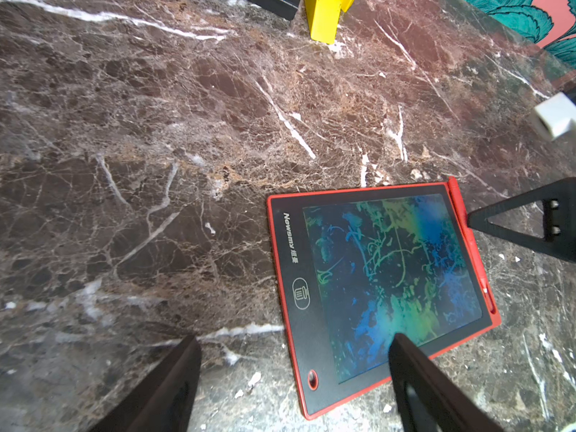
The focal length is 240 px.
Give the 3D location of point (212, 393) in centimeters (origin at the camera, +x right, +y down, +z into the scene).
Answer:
(-4.4, 9.8, 14.6)

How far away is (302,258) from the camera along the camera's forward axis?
183 millimetres

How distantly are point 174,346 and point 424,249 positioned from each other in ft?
0.707

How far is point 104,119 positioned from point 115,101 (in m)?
0.015

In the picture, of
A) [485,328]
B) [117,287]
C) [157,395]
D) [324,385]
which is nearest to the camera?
[157,395]

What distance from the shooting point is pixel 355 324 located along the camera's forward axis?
183 millimetres

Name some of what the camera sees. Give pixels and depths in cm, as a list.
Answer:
- stylus (472, 247): 25.0 cm

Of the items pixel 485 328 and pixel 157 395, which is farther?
pixel 485 328

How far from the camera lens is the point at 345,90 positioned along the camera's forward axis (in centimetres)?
25.2

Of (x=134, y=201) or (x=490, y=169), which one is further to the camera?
(x=490, y=169)

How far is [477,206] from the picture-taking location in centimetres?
28.0

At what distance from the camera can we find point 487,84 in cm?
36.6

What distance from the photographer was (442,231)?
0.242 meters

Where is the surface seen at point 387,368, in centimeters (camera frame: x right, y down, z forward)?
(7.5, 10.7, 18.3)

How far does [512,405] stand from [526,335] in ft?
0.235

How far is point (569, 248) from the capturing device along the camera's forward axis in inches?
7.37

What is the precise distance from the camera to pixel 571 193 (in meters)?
0.186

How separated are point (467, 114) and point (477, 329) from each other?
0.260 meters
